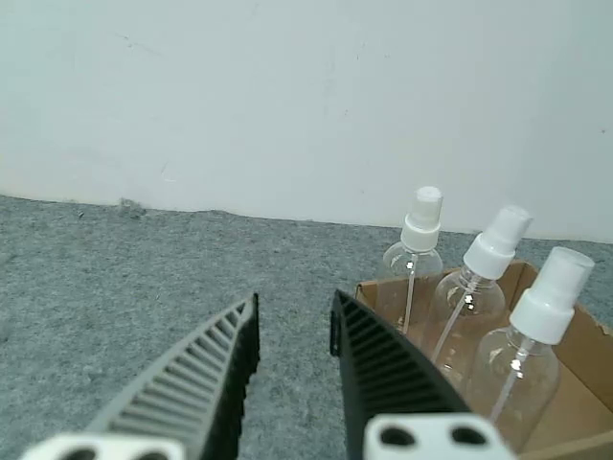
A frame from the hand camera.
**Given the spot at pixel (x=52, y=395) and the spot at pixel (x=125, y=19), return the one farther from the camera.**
the spot at pixel (x=125, y=19)

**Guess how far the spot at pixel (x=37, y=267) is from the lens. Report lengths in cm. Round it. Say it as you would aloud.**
forty-nine centimetres

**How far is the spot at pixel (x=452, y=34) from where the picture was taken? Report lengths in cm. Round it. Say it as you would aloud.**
fifty centimetres

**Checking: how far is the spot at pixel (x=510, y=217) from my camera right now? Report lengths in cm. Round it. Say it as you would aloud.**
twenty-six centimetres

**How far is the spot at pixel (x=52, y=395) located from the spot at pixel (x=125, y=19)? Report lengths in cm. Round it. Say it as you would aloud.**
forty-two centimetres

